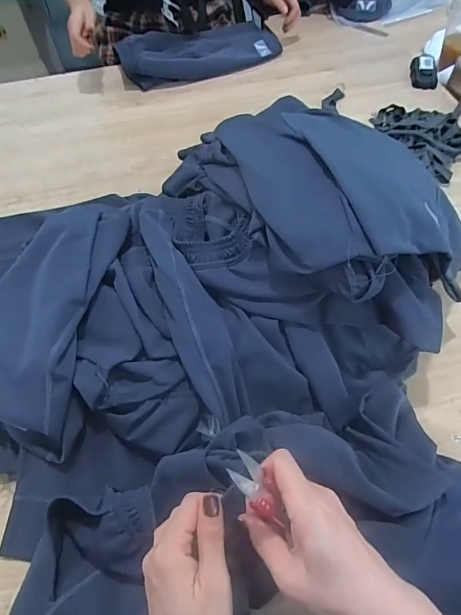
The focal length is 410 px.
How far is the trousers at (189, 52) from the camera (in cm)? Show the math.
Opposite edges: (119, 66), (278, 39)
True size ≈ 38.7 cm
Size in the image = √((278 − 119)² + (66 − 39)²) = 161 px
Distance = focal length × true size / size in the image = 410 × 38.7 / 161 = 98.6 cm
